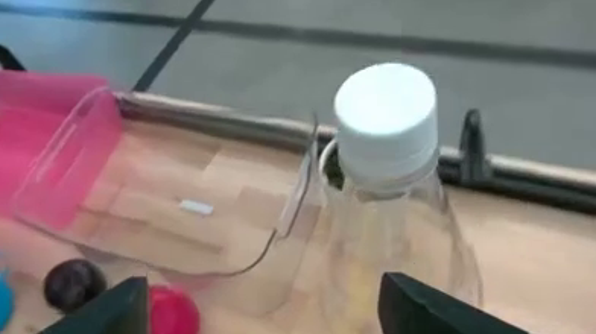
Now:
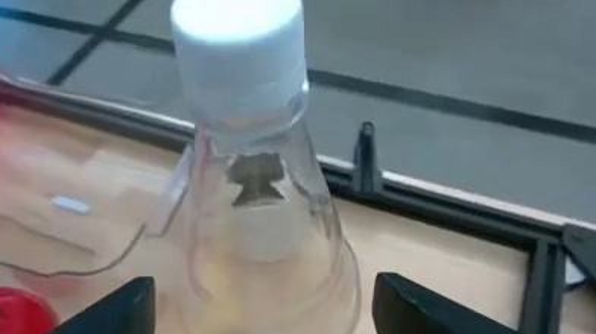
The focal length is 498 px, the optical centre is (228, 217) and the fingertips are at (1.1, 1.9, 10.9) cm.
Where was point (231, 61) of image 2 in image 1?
[383, 144]
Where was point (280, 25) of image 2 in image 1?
[422, 119]
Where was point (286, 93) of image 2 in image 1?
[423, 158]
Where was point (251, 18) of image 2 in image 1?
[402, 114]
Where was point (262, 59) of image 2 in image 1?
[406, 142]
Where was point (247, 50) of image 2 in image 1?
[396, 138]
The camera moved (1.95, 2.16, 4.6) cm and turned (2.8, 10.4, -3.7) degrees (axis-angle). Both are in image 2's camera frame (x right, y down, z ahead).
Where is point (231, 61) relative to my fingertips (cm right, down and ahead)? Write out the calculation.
Match in image 1: (383, 144)
Lens distortion: small
Corrected for the turn = (383, 144) rotated by (-2.8, -10.4, 3.7) degrees = (291, 178)
Disparity in y = 178 − 61 = 117 px
Pixels from centre = 178 − 217 = -39 px
Depth = (focal length × move down − pixels from centre × move ahead) / disparity = (498 × 2.16 − (-39) × 4.6) / 117 = (1075.68 − (-179.4)) / 117 = 1255.08 / 117 = 10.7 cm
Right of the camera = (x − centre x) × depth / focal length = (231 − 228) × 10.7 / 498 = 0.1 cm
Down from the camera = (y − centre y) × depth / focal length = (61 − 217) × 10.7 / 498 = -3.4 cm
Offset = (right, down, depth) − fingertips = (0.1, -3.4, 10.7) − (1.1, 1.9, 10.9) = (-1.0, -5.3, -0.2) cm
Is that point where the fingertips would close? no
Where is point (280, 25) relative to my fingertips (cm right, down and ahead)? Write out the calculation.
Match in image 1: (422, 119)
Lens distortion: small
Corrected for the turn = (422, 119) rotated by (-2.8, -10.4, 3.7) degrees = (327, 158)
Disparity in y = 158 − 25 = 133 px
Pixels from centre = 158 − 217 = -59 px
Depth = (focal length × move down − pixels from centre × move ahead) / disparity = (498 × 2.16 − (-59) × 4.6) / 133 = (1075.68 − (-271.4)) / 133 = 1347.08 / 133 = 10.1 cm
Right of the camera = (x − centre x) × depth / focal length = (280 − 228) × 10.1 / 498 = 1.1 cm
Down from the camera = (y − centre y) × depth / focal length = (25 − 217) × 10.1 / 498 = -3.9 cm
Offset = (right, down, depth) − fingertips = (1.1, -3.9, 10.1) − (1.1, 1.9, 10.9) = (0.0, -5.8, -0.8) cm
Is that point where the fingertips would close? no
